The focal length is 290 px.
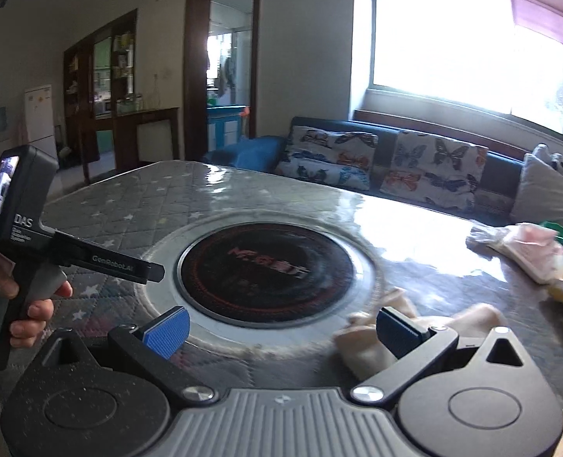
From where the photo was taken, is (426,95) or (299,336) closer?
(299,336)

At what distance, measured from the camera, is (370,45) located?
222.7cm

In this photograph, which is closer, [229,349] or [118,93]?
[229,349]

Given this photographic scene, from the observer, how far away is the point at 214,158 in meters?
1.604

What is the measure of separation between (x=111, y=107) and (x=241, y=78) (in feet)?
6.683

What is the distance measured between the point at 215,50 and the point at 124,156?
2.152 meters

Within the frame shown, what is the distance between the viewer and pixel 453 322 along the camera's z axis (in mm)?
189

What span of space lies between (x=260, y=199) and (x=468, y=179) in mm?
1531

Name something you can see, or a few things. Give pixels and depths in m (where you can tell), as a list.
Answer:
- black round cooktop (265, 270): 0.353 m
- crumpled cream garment (375, 340)

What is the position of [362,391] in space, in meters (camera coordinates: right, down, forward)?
(0.019, 0.037, 0.056)

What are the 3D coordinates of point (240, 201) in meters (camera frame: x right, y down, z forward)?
(-0.079, -0.053, 0.551)

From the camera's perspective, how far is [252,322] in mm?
266

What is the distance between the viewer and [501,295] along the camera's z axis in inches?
11.68

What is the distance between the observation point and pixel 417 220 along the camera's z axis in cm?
50.7

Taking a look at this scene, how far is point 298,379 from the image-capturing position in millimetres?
205

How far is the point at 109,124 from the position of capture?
2.387m

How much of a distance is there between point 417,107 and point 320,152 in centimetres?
110.8

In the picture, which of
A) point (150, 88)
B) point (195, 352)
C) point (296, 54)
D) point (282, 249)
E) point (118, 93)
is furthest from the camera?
point (118, 93)
